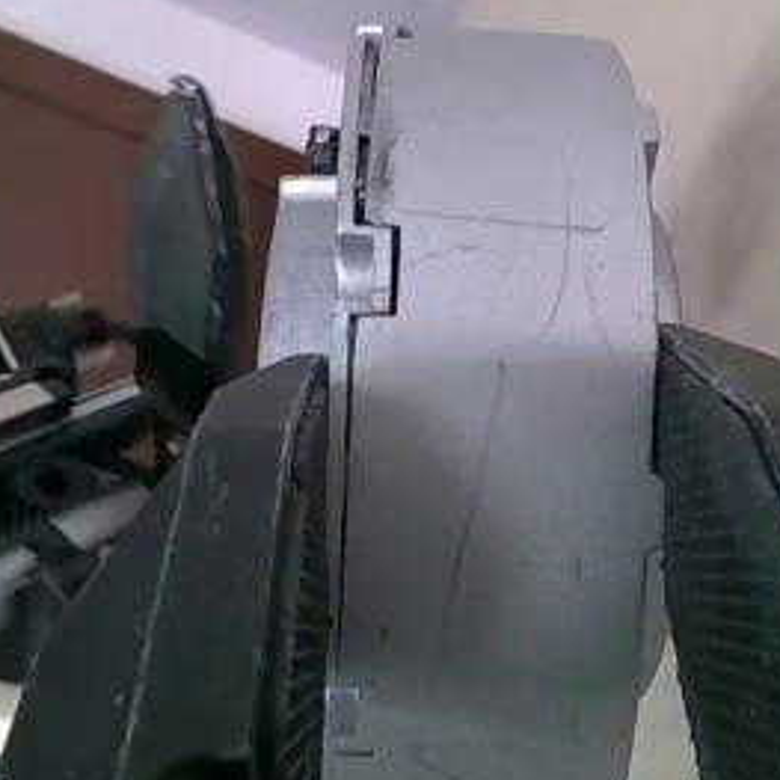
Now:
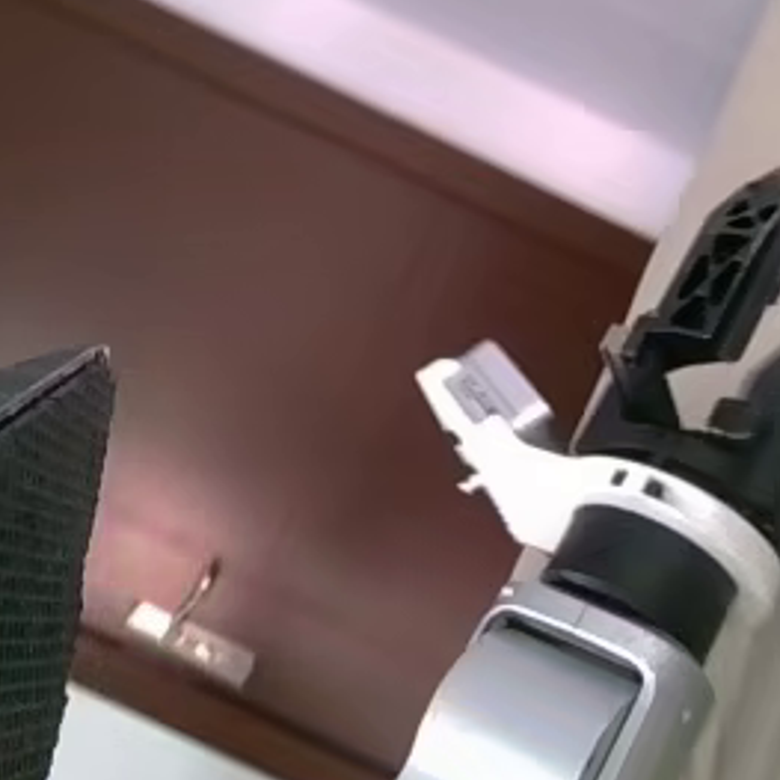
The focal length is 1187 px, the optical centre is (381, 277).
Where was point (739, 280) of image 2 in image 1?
moved
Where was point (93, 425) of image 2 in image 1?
on the gripper
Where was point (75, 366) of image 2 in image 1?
on the gripper
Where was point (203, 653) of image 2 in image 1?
out of view
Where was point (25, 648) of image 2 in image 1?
on the gripper
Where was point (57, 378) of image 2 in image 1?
on the gripper
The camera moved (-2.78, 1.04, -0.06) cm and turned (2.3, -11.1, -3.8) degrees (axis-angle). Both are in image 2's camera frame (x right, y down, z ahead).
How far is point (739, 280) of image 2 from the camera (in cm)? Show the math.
Same point in image 1: it moved, so can't triangulate
Depth ≈ 35.1 cm
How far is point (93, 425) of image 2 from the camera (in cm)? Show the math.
Same point in image 1: it moves with the camera, so can't triangulate
Depth ≈ 9.8 cm
